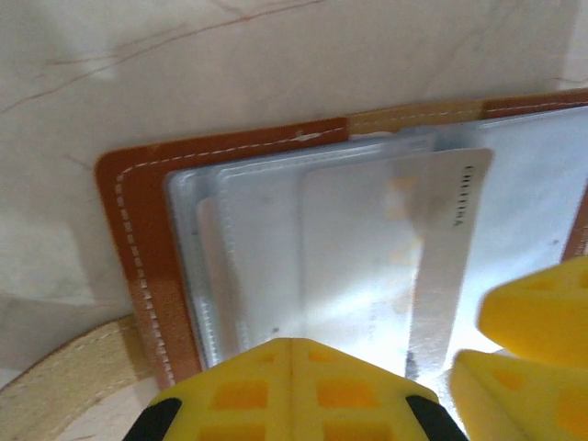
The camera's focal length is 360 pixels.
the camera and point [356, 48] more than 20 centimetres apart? no
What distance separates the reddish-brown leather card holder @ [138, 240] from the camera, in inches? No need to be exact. 3 inches
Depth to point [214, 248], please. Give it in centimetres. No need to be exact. 9 centimetres
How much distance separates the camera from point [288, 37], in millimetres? 79 millimetres
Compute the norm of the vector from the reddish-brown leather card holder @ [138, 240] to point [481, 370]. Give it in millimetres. 81 millimetres
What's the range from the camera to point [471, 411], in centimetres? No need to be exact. 8 centimetres
